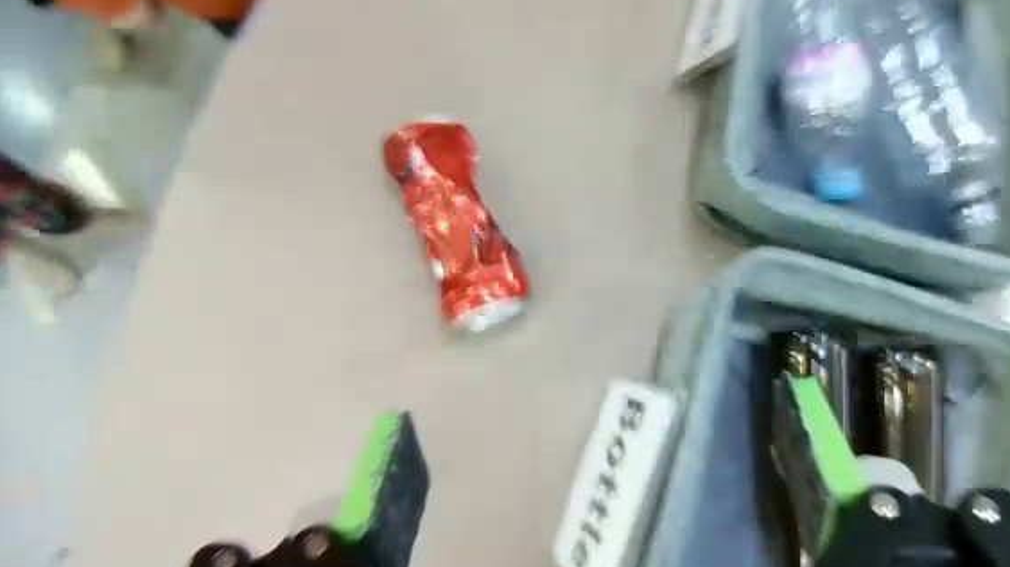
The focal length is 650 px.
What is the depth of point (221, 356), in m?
0.367
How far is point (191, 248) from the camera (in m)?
0.382
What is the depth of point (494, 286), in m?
0.341
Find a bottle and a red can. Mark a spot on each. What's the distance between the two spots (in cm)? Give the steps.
Bottle: at (827, 78), depth ≈ 37.4 cm
Red can: at (433, 153), depth ≈ 36.4 cm
Difference across the image ≈ 24.4 cm
Depth difference = 37.4 - 36.4 = 1.0 cm
Distance = √(difference across the image² + depth difference²) = √(24.4² + 1.0²) = 24.4 cm
